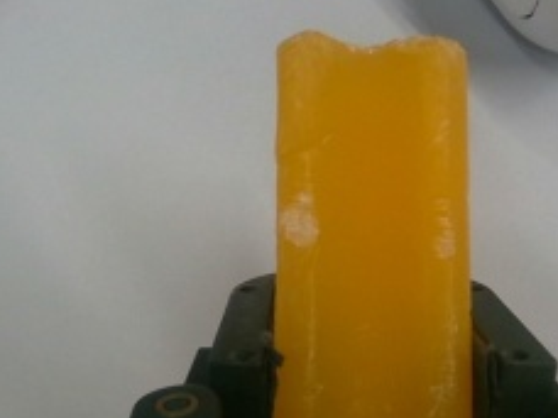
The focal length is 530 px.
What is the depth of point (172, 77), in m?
0.22
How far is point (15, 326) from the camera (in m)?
0.19
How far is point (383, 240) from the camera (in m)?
0.08
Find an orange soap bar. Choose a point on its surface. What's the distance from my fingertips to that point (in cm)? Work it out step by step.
Where the fingertips would meet: at (354, 319), depth ~ 11.2 cm
Orange soap bar: at (373, 306), depth ~ 8.2 cm
Forward = object depth - fingertip depth = 8.2 - 11.2 = -3.0 cm
Right of the fingertips ~ 0.1 cm
Down from the fingertips ~ -0.4 cm
Distance = sqrt(forward**2 + right**2 + down**2) = sqrt((-3.0)**2 + 0.1**2 + (-0.4)**2) = 3.0 cm
